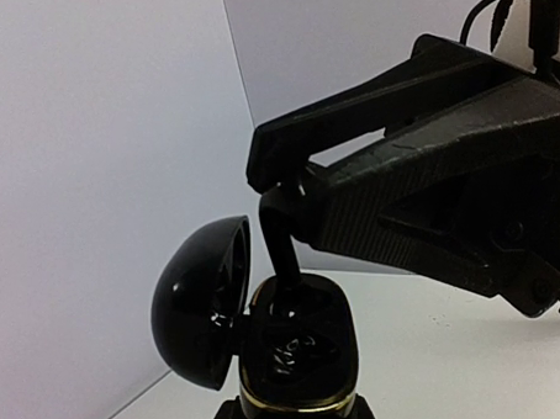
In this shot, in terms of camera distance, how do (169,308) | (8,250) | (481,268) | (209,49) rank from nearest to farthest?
(169,308)
(481,268)
(8,250)
(209,49)

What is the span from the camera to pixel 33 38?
0.543m

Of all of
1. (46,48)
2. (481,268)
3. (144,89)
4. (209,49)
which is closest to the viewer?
(481,268)

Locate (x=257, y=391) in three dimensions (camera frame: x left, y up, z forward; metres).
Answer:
(0.004, -0.033, 0.071)

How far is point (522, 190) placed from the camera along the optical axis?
106mm

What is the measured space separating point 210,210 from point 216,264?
800 mm

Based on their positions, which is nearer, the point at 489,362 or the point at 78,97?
the point at 489,362

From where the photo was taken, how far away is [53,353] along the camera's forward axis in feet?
1.859

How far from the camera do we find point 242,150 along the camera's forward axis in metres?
0.962

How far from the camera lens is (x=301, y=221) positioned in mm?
88

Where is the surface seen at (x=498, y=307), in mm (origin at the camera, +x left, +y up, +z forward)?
(-385, -175, 659)

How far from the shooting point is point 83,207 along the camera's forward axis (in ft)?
2.065

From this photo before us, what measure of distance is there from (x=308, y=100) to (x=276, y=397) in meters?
0.873

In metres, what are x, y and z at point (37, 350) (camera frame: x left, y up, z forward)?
(0.371, -0.216, 0.545)

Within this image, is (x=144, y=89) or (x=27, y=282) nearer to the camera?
(x=27, y=282)

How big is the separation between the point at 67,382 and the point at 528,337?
0.735 metres

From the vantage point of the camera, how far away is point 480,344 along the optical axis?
0.583 metres

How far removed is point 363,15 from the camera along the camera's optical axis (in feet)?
2.487

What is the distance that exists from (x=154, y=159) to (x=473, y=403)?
660mm

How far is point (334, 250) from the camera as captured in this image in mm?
92

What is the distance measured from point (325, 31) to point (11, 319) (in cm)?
78.0

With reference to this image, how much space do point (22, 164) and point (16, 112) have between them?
7.8 cm

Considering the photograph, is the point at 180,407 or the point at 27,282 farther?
the point at 180,407
